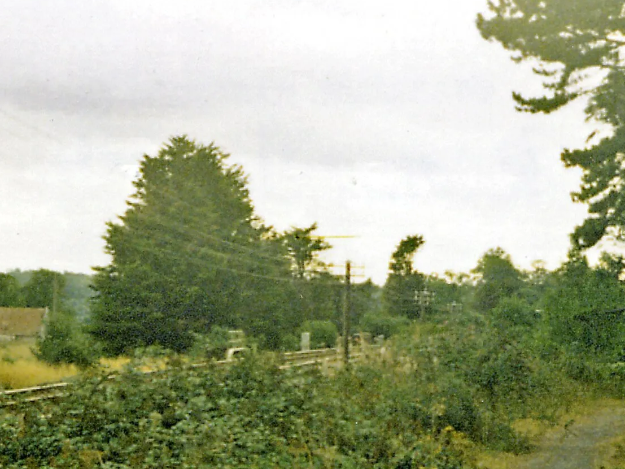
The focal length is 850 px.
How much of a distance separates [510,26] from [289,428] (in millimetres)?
18362

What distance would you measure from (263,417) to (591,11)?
18084mm

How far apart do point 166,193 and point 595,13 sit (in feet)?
88.8

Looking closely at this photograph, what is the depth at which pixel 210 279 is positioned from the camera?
44626 mm

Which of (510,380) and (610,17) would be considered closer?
(510,380)

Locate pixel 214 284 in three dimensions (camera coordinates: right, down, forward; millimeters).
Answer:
(-5184, 2654, 44893)

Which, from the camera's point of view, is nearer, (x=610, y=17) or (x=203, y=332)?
(x=610, y=17)

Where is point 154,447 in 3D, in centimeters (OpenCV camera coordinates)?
(-162, 219, 870)

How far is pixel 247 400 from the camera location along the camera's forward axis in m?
11.4

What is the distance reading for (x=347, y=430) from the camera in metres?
10.4

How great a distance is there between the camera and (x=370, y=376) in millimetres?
16865

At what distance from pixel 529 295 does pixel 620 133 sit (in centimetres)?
4911

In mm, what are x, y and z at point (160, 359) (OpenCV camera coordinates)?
(-2221, 1825, 12409)

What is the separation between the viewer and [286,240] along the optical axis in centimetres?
5874

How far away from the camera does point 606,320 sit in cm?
2750

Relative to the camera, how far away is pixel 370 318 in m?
60.2

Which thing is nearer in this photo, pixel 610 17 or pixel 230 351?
pixel 230 351

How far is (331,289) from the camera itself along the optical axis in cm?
7030

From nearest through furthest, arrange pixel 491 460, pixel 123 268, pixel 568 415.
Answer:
pixel 491 460, pixel 568 415, pixel 123 268

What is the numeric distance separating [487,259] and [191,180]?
4024 cm

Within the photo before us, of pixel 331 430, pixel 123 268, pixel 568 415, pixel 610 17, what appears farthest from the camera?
pixel 123 268

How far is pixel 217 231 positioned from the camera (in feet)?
150

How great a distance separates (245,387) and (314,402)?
43.5 inches
